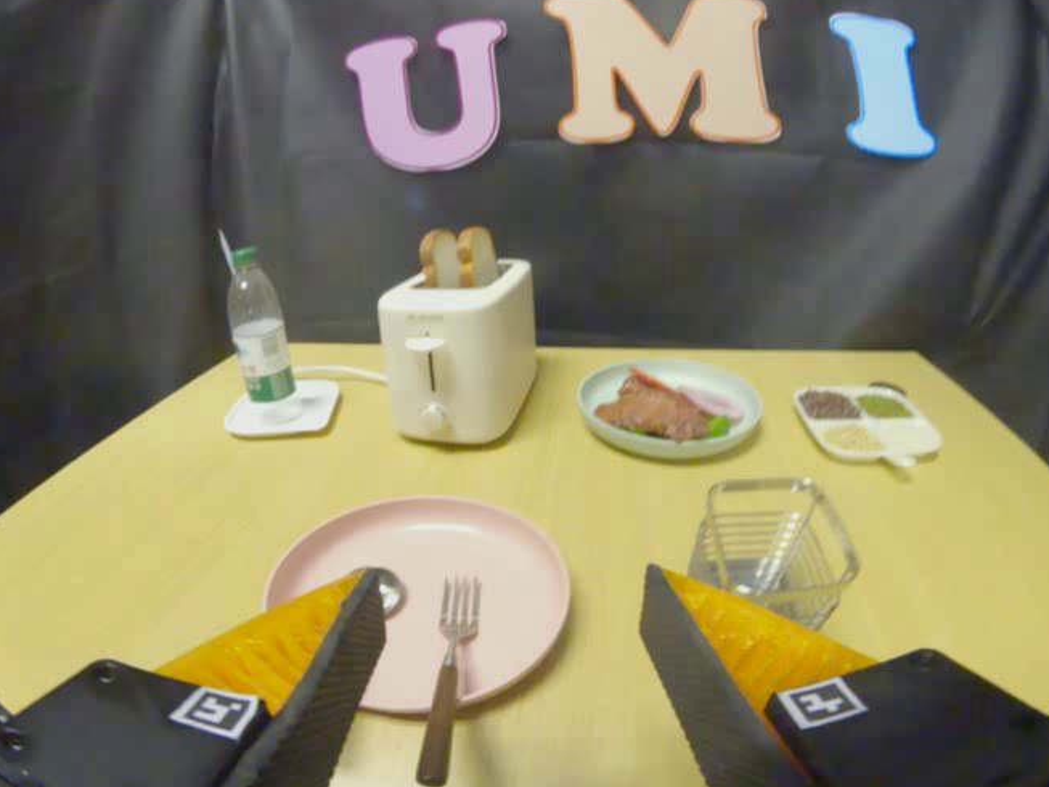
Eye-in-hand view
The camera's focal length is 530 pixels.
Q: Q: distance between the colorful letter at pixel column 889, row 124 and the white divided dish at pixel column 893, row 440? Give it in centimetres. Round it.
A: 65
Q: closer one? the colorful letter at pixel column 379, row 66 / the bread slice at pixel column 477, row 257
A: bread slice
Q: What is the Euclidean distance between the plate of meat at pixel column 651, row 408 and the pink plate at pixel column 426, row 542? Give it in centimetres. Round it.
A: 27
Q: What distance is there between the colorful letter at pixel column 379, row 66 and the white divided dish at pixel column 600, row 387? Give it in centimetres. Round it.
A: 76
